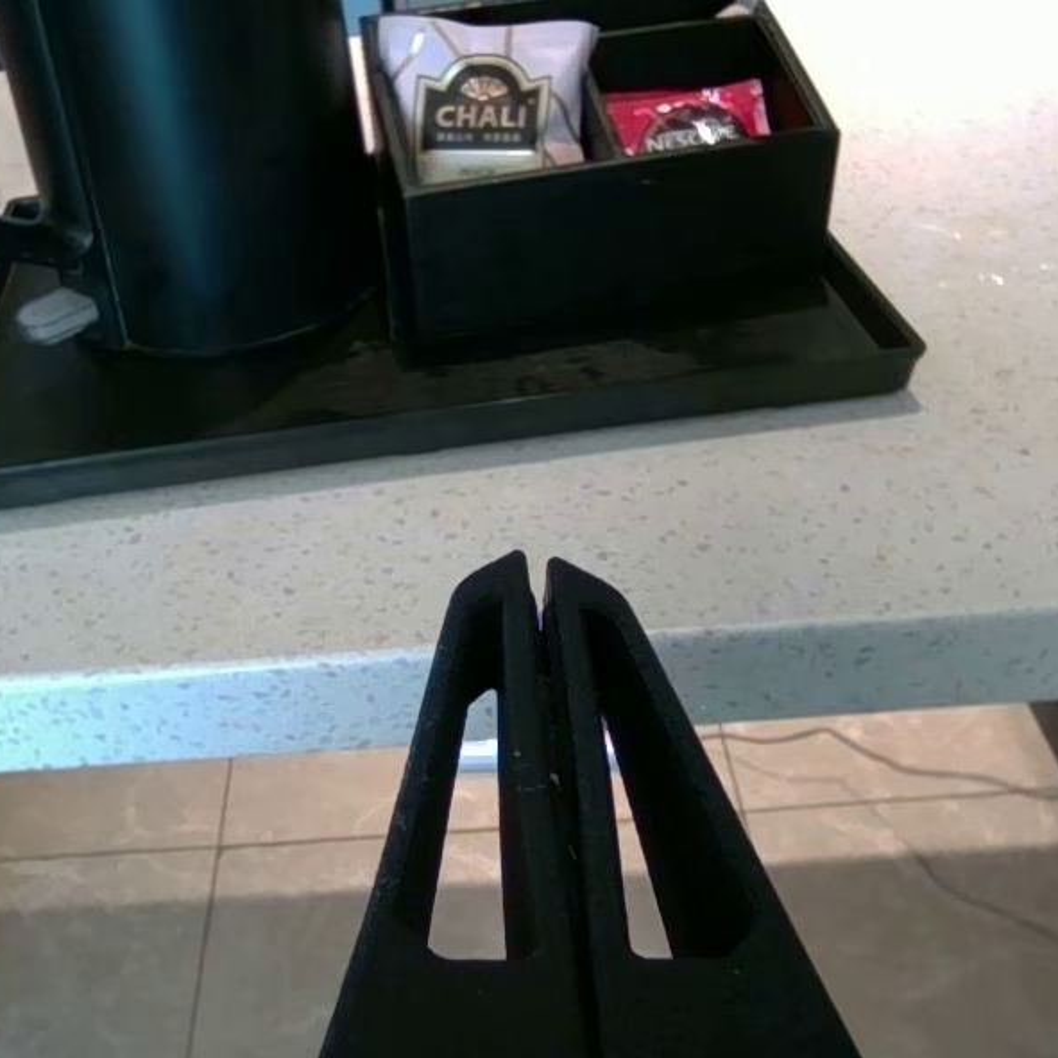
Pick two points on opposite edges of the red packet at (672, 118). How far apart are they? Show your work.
Physical size ≈ 6.2 cm
Endpoints: (615, 124), (765, 111)
Size in the image = √((765 - 615)² + (124 - 111)²) = 151 px
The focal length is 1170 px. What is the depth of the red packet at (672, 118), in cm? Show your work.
Distance from the camera = focal length · physical size / size in the image = 1170 · 6.2 / 151 = 48.0 cm
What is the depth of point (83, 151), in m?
0.423
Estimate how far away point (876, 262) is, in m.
0.487
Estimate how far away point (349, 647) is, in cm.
34.8
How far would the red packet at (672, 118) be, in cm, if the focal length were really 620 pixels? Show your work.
Distance from the camera = focal length · physical size / size in the image = 620 · 6.2 / 151 = 25.5 cm
